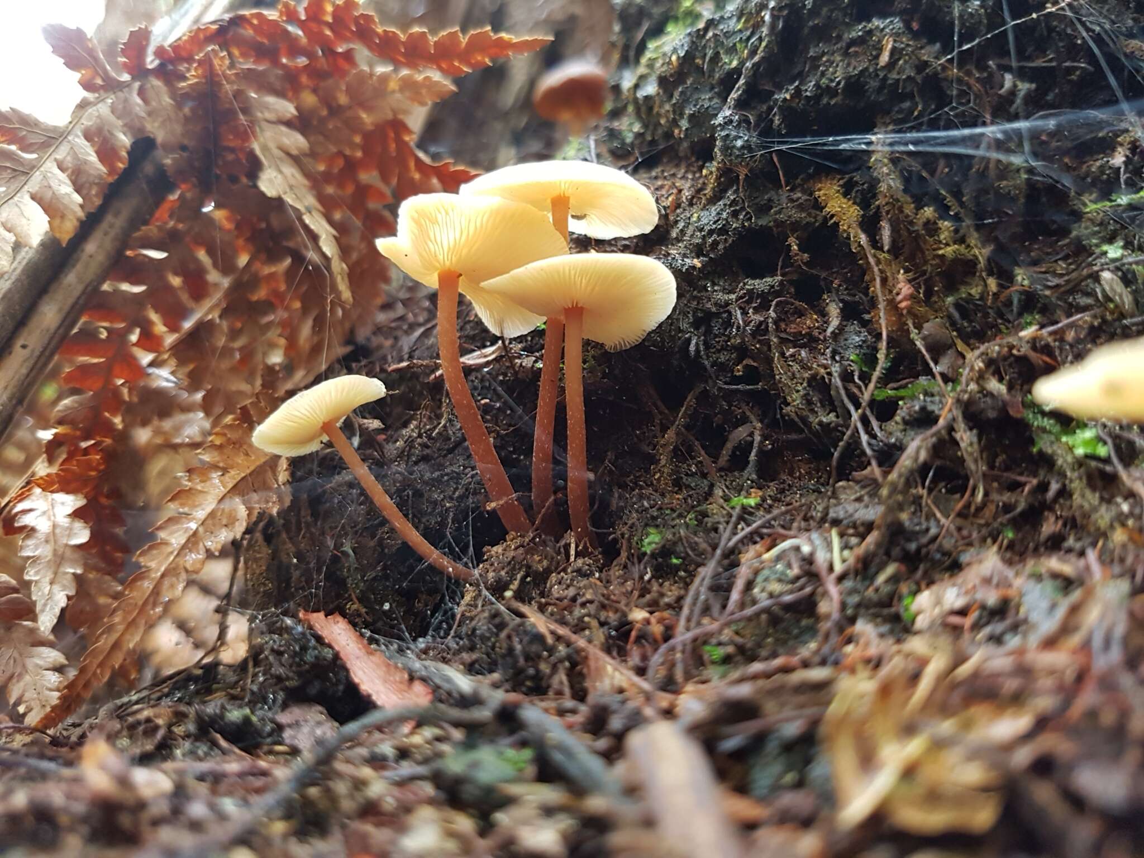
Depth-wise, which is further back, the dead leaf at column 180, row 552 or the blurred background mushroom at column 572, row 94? the blurred background mushroom
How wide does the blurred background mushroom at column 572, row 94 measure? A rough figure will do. 0.02 metres
